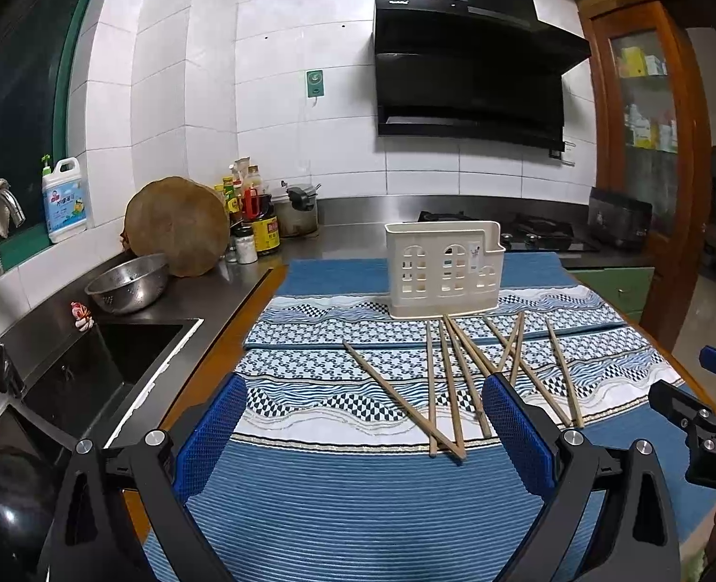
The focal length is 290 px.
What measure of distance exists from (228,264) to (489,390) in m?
0.898

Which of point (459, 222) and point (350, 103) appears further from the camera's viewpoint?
point (350, 103)

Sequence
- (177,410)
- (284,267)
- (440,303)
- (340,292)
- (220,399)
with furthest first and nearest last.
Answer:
(284,267), (340,292), (440,303), (177,410), (220,399)

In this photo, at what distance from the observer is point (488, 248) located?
47.5 centimetres

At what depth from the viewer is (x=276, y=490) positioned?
212 millimetres

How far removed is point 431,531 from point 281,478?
141 mm

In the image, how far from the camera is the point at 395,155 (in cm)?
115.8

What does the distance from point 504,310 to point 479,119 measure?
0.981 metres

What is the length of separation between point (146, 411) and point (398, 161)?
122.3 cm

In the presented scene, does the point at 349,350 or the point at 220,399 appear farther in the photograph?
the point at 349,350

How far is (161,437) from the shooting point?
62 millimetres

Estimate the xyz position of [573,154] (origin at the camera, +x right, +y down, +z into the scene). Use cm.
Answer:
(110.3, -70.7, 108.4)

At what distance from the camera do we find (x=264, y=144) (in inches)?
44.77

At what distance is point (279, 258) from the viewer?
87.8cm

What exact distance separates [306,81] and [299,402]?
1256mm

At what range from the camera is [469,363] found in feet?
1.168

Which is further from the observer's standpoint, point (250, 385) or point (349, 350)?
point (349, 350)

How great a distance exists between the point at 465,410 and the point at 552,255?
22.30 inches

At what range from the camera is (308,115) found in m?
1.087

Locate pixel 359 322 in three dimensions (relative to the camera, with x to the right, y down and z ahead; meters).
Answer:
(0.002, 0.050, 0.463)

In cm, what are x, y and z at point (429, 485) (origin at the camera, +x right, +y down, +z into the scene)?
(6.2, 17.1, 21.2)

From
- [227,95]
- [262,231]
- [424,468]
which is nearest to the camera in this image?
[424,468]

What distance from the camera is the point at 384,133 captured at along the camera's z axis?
107.0 cm
